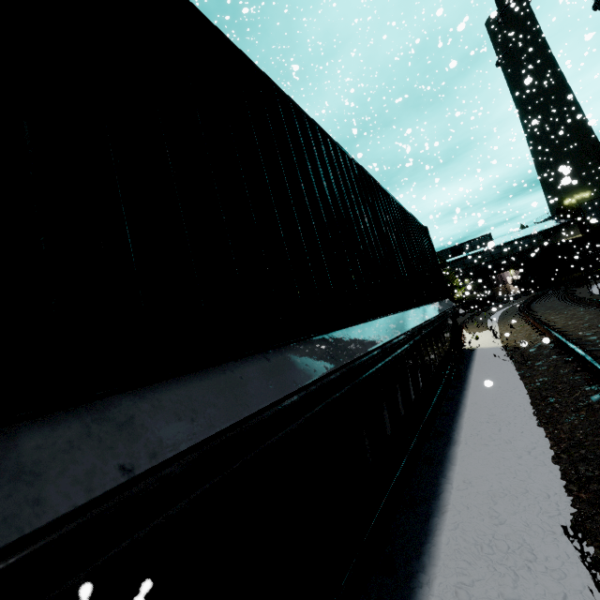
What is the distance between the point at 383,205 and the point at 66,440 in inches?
213

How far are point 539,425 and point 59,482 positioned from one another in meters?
4.75

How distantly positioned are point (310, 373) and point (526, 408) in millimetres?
4267

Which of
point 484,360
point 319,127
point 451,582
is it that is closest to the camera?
point 451,582

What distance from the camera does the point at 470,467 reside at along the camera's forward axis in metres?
3.01

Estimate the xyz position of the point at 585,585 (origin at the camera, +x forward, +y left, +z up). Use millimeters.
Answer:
(1703, -1621, -1621)

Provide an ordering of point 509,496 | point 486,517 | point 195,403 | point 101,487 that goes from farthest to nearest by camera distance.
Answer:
point 509,496 > point 486,517 > point 195,403 > point 101,487

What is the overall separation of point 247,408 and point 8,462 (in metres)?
0.68

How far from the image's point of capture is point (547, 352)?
6.59 m

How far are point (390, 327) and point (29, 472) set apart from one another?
9.58 ft

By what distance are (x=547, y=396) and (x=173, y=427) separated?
541cm

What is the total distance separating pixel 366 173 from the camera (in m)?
4.90

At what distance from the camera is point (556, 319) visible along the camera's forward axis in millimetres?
10641

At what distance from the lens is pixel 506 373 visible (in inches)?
238

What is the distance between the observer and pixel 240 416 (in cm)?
112

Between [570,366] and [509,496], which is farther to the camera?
[570,366]

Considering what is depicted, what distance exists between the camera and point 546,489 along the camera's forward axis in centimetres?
251

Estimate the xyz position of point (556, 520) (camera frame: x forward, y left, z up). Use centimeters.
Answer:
(220, -188, -162)

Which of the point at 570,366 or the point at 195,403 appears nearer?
the point at 195,403

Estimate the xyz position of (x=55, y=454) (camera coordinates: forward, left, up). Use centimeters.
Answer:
(73, 59, -37)

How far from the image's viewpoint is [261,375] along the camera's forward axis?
1385 mm

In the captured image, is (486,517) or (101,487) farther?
(486,517)

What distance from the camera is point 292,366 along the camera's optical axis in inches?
62.3
